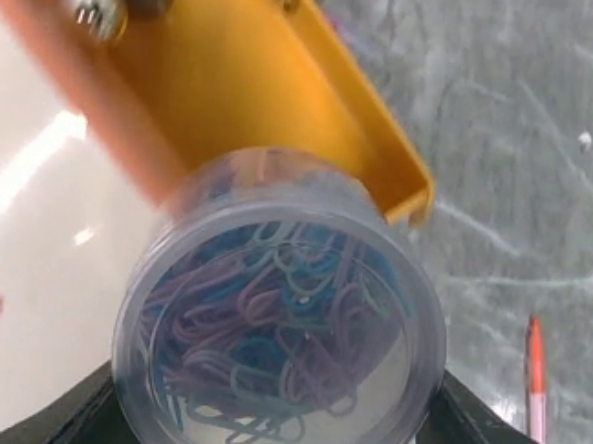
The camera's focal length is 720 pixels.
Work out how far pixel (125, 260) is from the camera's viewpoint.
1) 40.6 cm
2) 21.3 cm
2) 21.3 cm

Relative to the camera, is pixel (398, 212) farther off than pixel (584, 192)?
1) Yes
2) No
2) No

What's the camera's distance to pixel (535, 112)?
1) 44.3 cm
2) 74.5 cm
1) 44.3 cm

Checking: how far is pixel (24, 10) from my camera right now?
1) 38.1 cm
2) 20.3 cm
2) 20.3 cm

